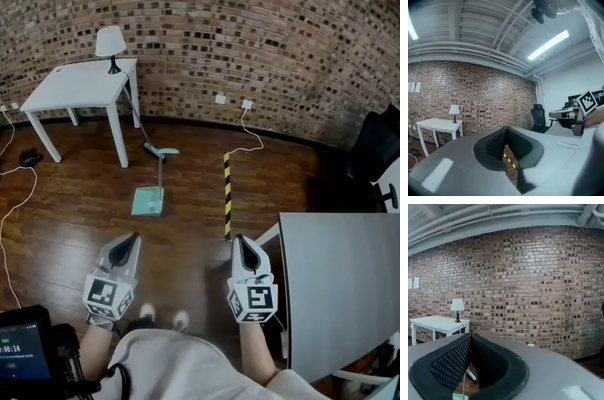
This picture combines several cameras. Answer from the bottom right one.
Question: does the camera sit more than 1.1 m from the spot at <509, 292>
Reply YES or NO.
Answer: YES

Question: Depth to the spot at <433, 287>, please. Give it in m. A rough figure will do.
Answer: 1.6 m

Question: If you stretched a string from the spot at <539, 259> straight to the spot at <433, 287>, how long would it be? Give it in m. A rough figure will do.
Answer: 2.1 m

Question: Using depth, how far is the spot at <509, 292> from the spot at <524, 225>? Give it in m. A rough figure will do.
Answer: 1.3 m

